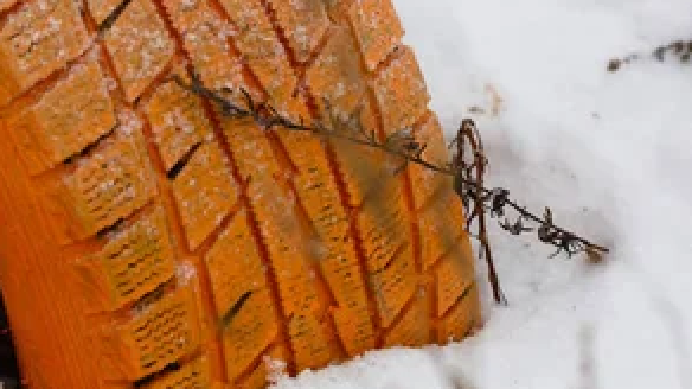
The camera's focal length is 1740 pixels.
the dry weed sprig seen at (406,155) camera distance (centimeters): 89
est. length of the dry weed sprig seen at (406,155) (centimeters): 25
